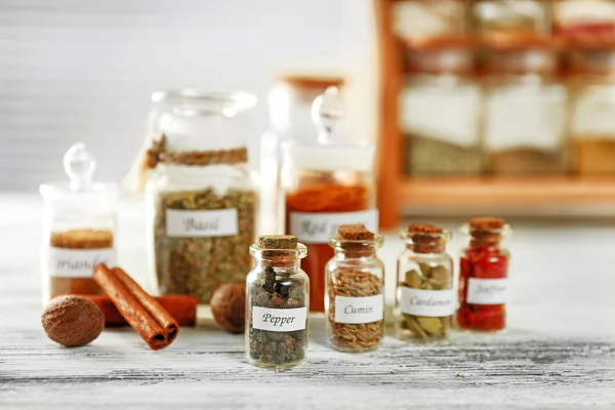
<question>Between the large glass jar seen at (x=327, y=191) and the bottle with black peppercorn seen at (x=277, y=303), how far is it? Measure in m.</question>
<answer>Roughly 0.086 m.</answer>
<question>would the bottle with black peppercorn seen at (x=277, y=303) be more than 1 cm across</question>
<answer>Yes.</answer>
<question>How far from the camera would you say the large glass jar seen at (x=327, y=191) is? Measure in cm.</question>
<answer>Around 51.6 cm.</answer>
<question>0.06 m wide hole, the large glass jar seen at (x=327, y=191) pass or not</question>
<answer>Yes.</answer>
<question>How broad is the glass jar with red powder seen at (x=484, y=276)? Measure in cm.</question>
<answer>Around 2.2 cm across.</answer>
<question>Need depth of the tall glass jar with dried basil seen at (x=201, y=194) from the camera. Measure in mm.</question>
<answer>Around 519 mm.</answer>
